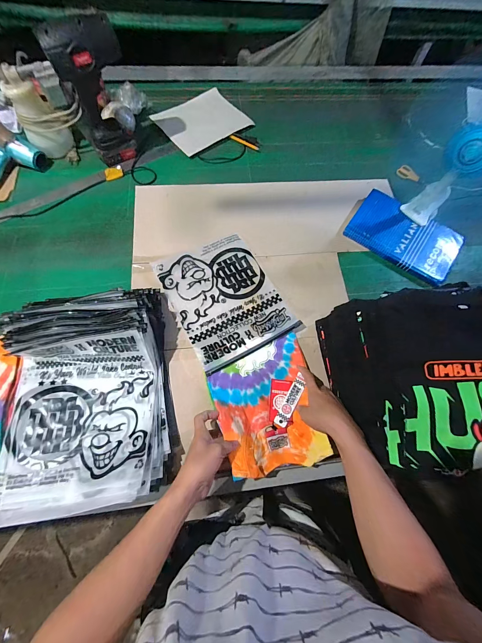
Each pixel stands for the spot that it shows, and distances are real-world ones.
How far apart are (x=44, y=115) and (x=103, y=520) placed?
1.560 metres

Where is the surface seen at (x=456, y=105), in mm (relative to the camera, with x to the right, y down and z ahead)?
(765, -769, 957)

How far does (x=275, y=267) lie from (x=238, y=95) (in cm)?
70.9

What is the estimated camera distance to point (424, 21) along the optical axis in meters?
1.392

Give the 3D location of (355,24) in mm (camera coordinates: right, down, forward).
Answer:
(533, -1386, 1256)

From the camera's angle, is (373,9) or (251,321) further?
(373,9)

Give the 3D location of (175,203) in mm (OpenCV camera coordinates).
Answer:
(-184, -332, 758)

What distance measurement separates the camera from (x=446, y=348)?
0.414 m

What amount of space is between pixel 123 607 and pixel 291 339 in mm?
496

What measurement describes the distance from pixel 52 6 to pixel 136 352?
1833 mm

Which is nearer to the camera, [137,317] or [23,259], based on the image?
[137,317]

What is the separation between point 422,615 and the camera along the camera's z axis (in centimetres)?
31.1

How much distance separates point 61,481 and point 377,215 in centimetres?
92.8

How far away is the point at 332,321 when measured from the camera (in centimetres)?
55.9

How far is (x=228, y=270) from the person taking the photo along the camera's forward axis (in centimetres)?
68.4

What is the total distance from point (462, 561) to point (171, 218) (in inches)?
89.93

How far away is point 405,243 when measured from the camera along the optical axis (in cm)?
71.3

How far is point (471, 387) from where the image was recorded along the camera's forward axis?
0.385 m

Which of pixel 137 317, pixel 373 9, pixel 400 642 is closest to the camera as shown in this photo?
pixel 400 642

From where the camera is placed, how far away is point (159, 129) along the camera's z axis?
0.839 m

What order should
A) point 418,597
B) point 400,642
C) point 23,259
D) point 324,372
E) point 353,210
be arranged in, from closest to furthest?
point 400,642, point 418,597, point 324,372, point 23,259, point 353,210

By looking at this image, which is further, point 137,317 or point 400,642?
point 137,317

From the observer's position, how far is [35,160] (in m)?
0.756
